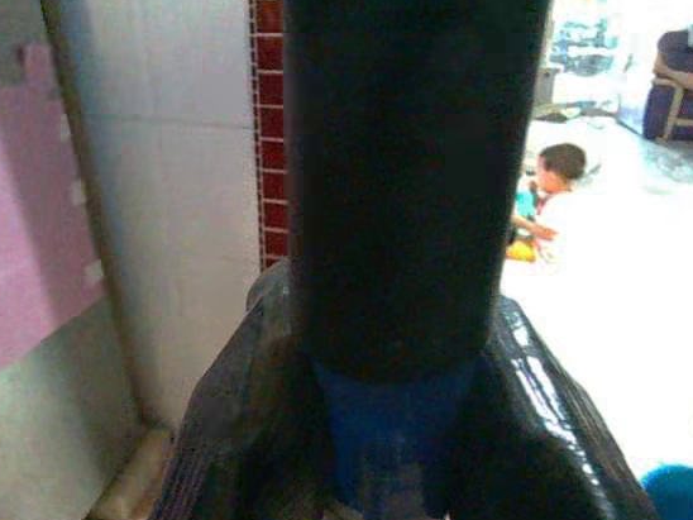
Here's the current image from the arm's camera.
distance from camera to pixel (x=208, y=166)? 783 millimetres
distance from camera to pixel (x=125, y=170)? 826 millimetres
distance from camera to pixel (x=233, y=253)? 830 millimetres
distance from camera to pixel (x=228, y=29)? 690 millimetres
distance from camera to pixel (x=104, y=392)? 867 millimetres
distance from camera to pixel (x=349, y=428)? 64 millimetres
